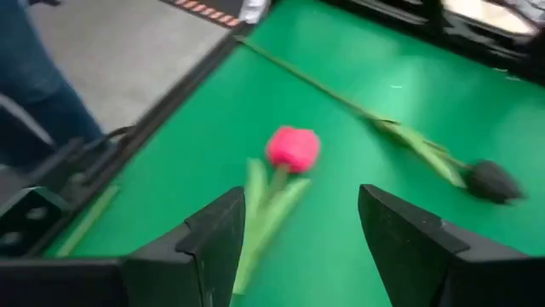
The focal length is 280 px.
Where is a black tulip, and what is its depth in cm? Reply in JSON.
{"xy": [492, 180], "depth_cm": 24.5}
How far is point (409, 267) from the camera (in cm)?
7.3
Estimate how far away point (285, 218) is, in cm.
22.5
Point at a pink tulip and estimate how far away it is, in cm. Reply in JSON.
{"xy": [293, 147], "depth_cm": 23.4}
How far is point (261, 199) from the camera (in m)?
0.221
